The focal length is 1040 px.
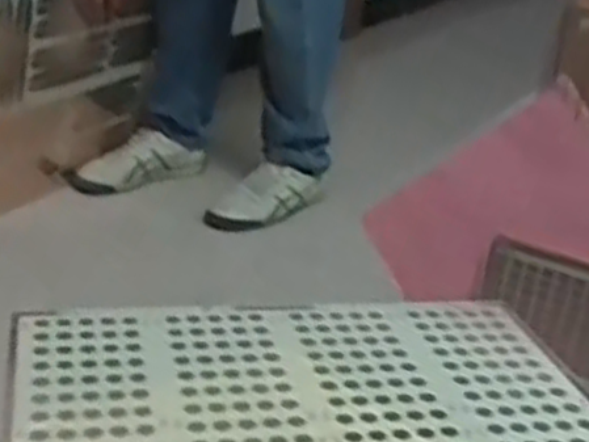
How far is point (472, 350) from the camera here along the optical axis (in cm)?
63.4

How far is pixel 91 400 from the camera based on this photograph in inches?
21.64

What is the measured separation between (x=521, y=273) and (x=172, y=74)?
1.139 m

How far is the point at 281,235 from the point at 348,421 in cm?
109.6

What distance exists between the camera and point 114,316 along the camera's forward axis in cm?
63.8

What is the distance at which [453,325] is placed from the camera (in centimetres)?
66.2

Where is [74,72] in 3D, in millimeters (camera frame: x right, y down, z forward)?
(-366, -246, 1716)

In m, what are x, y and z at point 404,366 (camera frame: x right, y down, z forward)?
(0.065, 0.086, 0.610)

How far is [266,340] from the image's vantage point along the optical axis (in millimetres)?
626

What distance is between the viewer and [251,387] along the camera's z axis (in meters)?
0.574

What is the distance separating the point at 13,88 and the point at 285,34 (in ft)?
1.423

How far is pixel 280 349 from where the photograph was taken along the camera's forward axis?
616mm

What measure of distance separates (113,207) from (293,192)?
0.303 m

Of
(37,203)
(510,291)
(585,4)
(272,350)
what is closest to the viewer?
(272,350)

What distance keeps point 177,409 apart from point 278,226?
1114 mm

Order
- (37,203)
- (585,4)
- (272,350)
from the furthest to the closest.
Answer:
(37,203) > (585,4) > (272,350)

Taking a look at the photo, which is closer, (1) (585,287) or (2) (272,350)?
(2) (272,350)

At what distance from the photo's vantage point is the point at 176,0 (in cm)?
171.4

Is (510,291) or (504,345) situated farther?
(510,291)

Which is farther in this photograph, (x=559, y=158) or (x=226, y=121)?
(x=226, y=121)

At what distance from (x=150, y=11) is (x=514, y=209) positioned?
1.091 m

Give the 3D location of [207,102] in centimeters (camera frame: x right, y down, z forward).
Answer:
(-15.5, -21.1, 184.8)

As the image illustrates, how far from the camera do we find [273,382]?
0.582 meters
